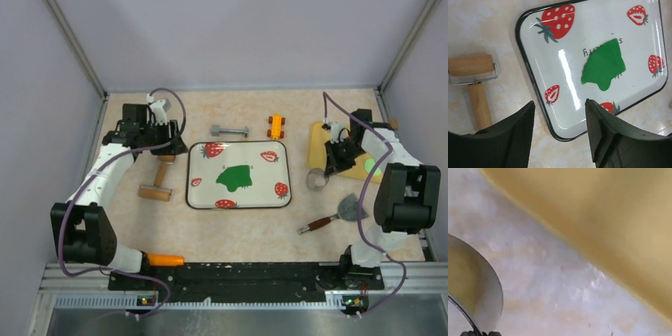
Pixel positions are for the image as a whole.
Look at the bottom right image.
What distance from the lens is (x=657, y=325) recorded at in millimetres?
197

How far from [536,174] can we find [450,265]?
0.06 metres

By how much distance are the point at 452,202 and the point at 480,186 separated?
1.7 centimetres

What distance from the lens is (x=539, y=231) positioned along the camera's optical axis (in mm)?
183

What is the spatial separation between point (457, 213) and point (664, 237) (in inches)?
3.84

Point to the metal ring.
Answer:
(469, 281)

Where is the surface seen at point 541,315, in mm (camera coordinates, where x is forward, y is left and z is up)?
(202, 10, -35)

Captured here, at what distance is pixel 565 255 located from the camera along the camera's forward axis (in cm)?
18.6

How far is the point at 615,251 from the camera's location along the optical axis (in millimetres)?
180

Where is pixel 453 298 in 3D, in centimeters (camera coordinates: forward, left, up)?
(12.8, 3.8, -1.6)

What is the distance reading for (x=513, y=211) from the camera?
7.08 inches

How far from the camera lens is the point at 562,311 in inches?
7.84

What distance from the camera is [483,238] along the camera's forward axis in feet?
0.61

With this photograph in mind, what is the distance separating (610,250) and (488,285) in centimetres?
6.1

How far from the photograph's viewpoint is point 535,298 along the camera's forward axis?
0.20 m
